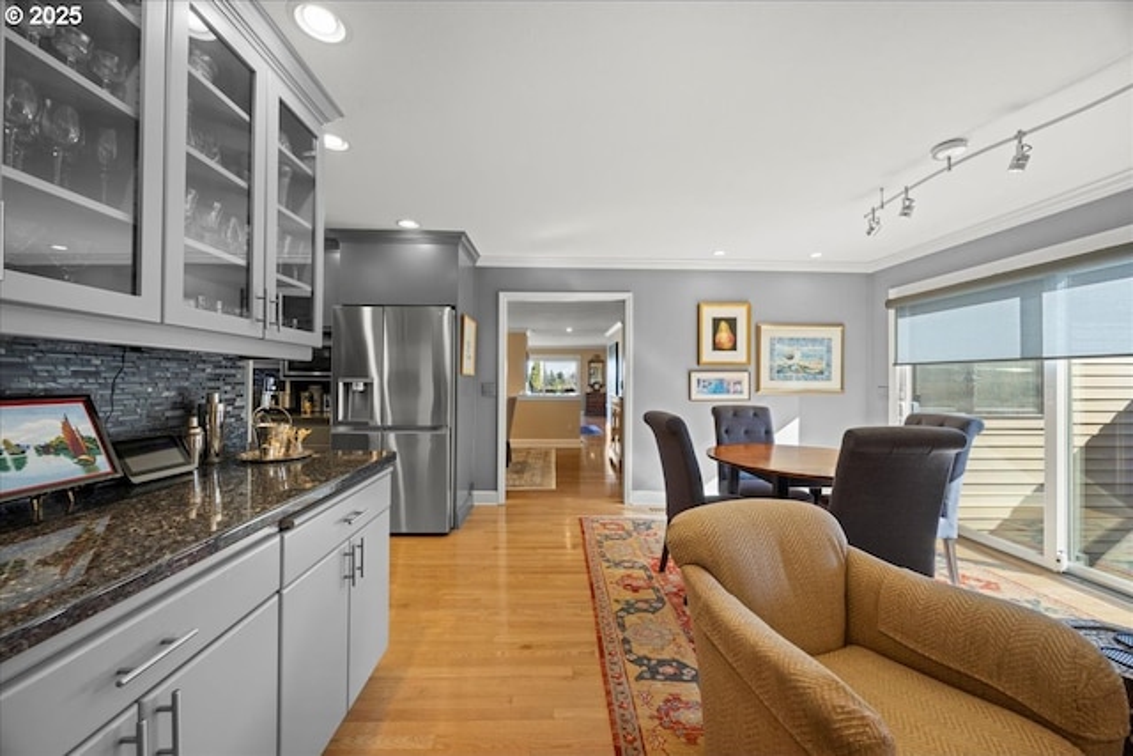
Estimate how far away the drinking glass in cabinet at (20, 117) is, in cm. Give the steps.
Edges: (21, 77), (20, 169)
Physical size: about 19.1 cm
Size in the image = sqrt((21 - 20)^2 + (169 - 77)^2) = 92 px
Focal length: about 460 px
Distance = focal length * physical size / size in the image = 460 * 19.1 / 92 = 95.5 cm
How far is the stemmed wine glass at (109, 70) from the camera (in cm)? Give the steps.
Edges: (107, 50), (107, 89)
Physical size: about 9.2 cm
Size in the image = 89 - 50 = 39 px
Distance = focal length * physical size / size in the image = 460 * 9.2 / 39 = 108.5 cm
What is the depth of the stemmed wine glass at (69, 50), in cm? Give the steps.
Edges: (72, 27), (72, 67)
Physical size: about 9.2 cm
Size in the image = 67 - 27 = 40 px
Distance = focal length * physical size / size in the image = 460 * 9.2 / 40 = 105.8 cm
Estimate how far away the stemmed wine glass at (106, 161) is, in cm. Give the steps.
Edges: (106, 128), (106, 203)
Physical size: about 17.9 cm
Size in the image = 203 - 128 = 75 px
Distance = focal length * physical size / size in the image = 460 * 17.9 / 75 = 109.8 cm
